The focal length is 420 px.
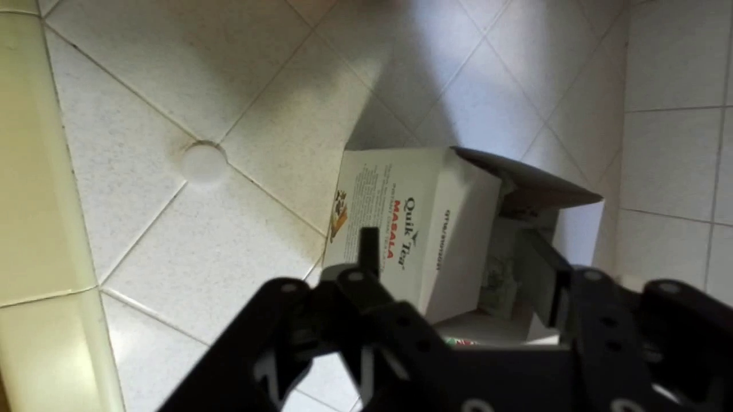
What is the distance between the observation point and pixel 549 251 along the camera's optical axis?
14.3 centimetres

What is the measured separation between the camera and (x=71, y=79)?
0.235 meters

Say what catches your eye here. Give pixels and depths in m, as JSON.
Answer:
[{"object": "box", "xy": [395, 212], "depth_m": 0.250}]

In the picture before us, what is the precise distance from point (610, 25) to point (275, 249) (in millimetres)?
406

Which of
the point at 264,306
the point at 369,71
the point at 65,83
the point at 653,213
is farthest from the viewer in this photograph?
the point at 653,213

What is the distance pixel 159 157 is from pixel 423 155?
0.162 m

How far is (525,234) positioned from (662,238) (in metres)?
0.387

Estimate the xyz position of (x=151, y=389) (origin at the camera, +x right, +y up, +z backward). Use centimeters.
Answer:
(-14.5, -12.2, -28.0)

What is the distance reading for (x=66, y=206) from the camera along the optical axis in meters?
0.241

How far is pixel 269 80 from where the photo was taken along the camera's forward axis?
283mm

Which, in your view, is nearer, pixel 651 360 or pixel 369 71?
pixel 651 360

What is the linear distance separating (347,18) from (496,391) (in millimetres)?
284

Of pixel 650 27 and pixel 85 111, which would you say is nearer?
pixel 85 111

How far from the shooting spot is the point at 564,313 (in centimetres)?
13.2

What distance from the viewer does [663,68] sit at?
0.423 m

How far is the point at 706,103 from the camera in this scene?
0.396 m

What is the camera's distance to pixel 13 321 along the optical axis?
0.238m

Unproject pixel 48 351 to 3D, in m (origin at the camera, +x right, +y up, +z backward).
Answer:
(-0.189, -0.085, -0.248)
